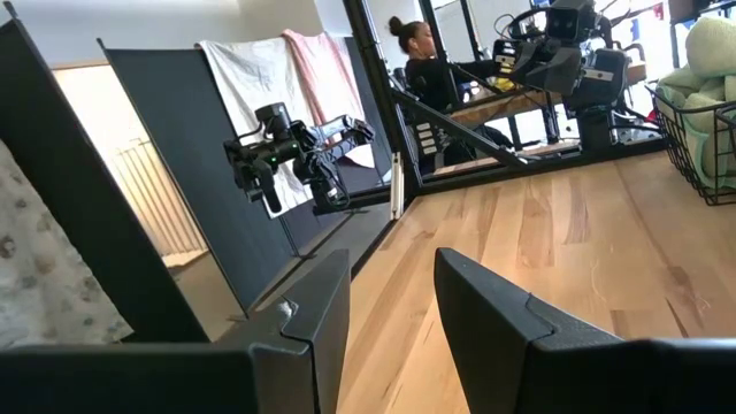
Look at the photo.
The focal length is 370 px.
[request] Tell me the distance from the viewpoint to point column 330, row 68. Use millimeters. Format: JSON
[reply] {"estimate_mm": 3458}
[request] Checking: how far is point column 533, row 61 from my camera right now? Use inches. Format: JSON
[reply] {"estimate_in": 20.6}
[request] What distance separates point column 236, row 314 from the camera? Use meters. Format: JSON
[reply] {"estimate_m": 2.800}
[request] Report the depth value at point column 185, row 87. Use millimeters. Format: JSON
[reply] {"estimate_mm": 2473}
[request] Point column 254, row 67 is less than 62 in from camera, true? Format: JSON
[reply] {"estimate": false}
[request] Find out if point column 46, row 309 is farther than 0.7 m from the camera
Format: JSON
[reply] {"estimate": true}
